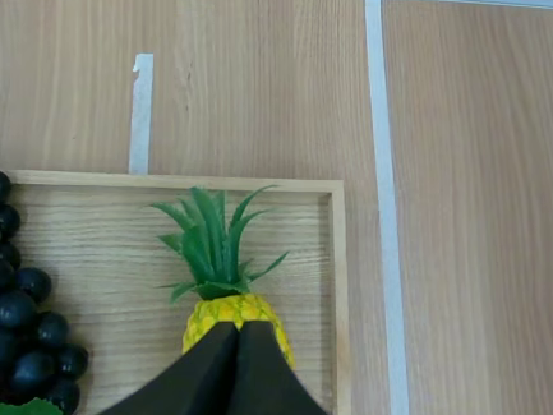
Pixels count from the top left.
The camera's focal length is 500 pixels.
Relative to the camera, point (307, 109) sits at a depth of 14 in.
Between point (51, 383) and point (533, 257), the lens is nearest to point (51, 383).
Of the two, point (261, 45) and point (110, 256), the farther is point (261, 45).
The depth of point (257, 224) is 12 in.
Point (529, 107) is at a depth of 14 in.
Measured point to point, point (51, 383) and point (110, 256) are 3 in apart.
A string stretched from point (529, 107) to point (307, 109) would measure 7 in.
